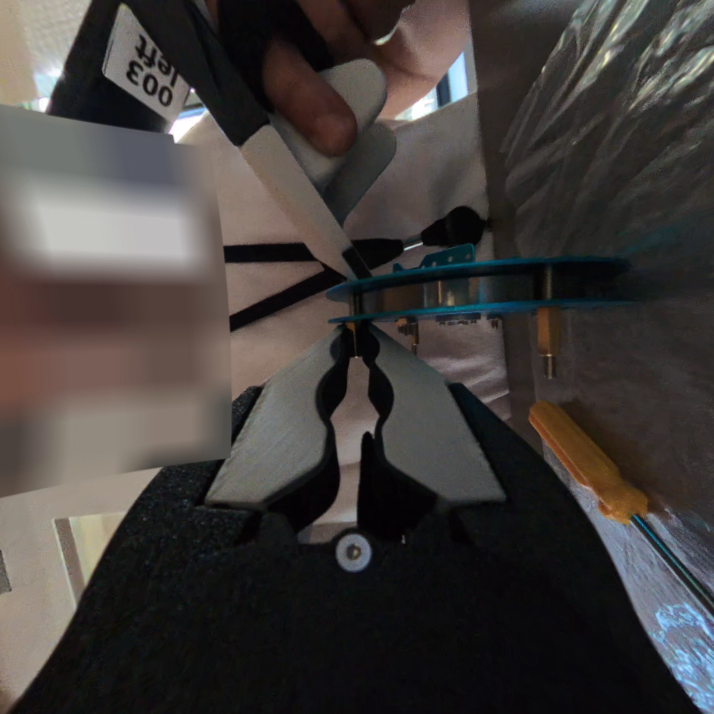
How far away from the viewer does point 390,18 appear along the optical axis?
0.428 ft

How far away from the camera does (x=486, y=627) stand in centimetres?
4.4

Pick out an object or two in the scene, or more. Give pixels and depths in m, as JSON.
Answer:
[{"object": "brass standoff", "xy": [352, 329], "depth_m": 0.134}, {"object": "silver foil sheet", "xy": [626, 187], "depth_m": 0.113}, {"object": "plates", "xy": [487, 268], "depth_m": 0.092}]

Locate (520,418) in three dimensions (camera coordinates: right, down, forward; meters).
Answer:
(0.127, 0.048, 0.239)

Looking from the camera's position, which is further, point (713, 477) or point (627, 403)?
point (627, 403)

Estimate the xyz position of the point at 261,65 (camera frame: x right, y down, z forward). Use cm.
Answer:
(-3.4, -10.4, 10.9)

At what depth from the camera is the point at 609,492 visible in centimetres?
12.7

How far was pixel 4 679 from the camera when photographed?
2016 millimetres

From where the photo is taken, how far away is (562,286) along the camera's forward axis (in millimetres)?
95

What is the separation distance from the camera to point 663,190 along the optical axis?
9.9cm

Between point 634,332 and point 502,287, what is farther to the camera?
point 634,332

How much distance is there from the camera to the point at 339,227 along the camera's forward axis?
0.119 m

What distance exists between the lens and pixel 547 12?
0.143m

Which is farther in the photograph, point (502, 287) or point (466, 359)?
point (466, 359)

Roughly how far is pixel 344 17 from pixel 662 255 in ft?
0.487

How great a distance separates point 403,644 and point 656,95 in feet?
0.526

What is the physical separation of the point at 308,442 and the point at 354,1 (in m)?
0.166

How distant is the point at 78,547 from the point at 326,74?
9.158 feet
